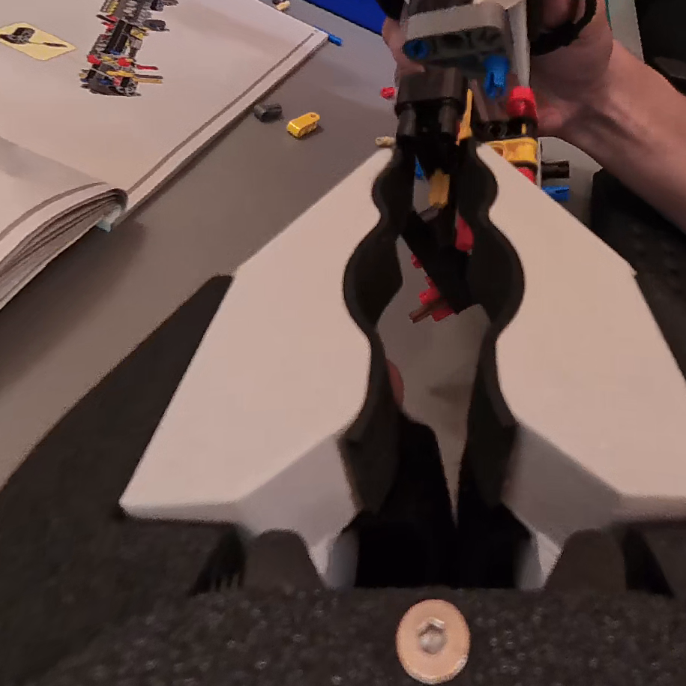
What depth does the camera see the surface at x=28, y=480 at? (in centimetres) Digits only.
7.7
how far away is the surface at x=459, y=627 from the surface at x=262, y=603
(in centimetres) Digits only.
1.7
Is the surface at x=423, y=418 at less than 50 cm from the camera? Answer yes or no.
yes
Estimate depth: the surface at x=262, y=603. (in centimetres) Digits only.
6.0
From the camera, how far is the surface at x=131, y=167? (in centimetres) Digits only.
28.5
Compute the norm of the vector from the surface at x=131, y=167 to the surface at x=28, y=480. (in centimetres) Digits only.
23.8
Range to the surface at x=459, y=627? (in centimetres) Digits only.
5.7
